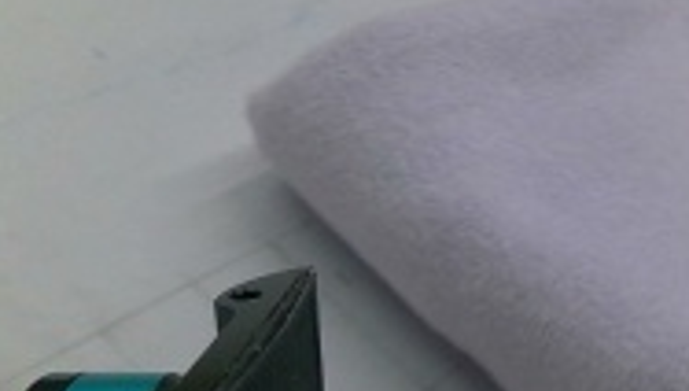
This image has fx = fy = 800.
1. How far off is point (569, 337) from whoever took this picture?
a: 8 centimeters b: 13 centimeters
b: 13 centimeters
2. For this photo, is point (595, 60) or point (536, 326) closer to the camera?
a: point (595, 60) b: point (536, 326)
b: point (536, 326)
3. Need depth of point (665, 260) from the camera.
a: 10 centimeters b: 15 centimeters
b: 15 centimeters
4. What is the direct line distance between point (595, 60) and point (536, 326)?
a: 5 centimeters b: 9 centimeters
b: 9 centimeters
